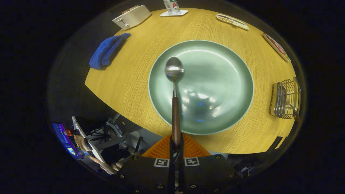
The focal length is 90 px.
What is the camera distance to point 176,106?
0.479 ft

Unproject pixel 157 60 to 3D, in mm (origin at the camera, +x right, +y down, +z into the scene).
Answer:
(-35, -93, 158)

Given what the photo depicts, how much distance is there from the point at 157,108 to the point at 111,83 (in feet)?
0.664

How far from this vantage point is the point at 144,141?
109.4cm

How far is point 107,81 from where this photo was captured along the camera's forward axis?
23.6cm

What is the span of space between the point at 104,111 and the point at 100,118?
0.166 m

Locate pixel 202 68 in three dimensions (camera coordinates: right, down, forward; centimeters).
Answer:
(5.7, -7.7, 16.7)

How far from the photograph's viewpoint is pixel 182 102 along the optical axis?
0.172 metres

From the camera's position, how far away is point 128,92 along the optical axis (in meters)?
0.209

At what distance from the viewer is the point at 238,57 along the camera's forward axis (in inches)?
4.96

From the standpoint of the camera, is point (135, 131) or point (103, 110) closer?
point (103, 110)

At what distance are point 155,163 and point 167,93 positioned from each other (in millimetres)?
144

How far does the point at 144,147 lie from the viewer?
106.8 cm

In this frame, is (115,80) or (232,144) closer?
(232,144)

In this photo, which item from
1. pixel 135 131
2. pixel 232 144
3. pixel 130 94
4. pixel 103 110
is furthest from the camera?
pixel 135 131

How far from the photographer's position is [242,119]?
0.145 metres

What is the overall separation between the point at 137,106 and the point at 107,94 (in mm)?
139
